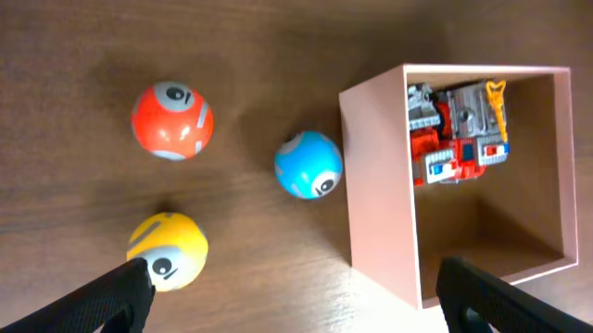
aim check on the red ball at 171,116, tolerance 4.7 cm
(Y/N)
N.
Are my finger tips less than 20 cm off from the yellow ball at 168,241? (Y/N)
Y.
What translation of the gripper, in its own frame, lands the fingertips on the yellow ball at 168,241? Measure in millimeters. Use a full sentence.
The hand-frame displacement from the fingertips to the yellow ball at 168,241 is 91 mm left, 68 mm down and 95 mm forward.
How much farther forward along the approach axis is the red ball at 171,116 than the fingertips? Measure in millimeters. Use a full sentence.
The approach-axis offset between the TCP and the red ball at 171,116 is 134 mm.
